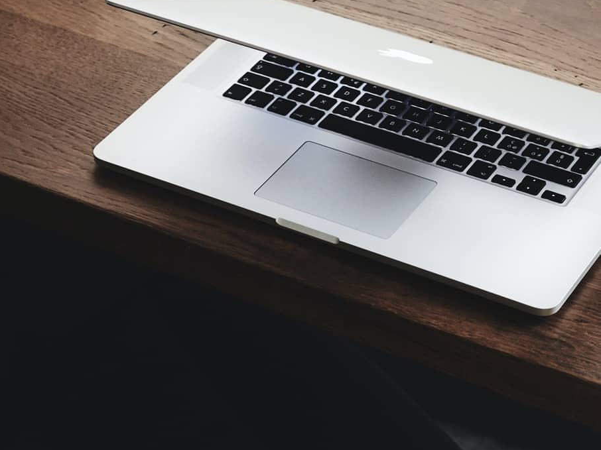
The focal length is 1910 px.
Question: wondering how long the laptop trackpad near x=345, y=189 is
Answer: 0.11 metres.

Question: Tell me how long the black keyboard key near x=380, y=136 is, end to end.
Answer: 0.09 metres.

